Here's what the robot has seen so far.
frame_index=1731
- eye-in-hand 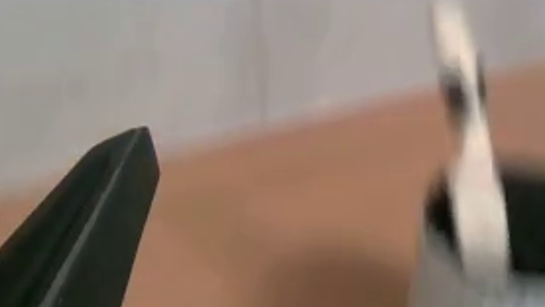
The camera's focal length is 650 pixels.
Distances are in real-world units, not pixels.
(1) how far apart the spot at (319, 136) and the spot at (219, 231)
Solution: Around 220 millimetres.
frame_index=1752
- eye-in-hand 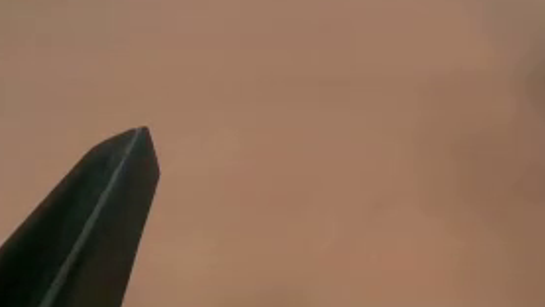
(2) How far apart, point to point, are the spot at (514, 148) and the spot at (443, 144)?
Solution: Around 54 millimetres.
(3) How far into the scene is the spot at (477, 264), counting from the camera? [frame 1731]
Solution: It's roughly 388 millimetres from the lens.
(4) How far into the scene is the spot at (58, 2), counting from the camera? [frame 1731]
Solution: Roughly 739 millimetres.
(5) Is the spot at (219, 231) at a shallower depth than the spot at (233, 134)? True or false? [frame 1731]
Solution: True.
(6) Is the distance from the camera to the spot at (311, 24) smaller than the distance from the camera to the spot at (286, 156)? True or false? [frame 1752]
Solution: False.
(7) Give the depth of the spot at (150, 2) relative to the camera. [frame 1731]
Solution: Close to 778 millimetres.
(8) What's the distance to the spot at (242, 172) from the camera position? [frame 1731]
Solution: I'd estimate 792 millimetres.
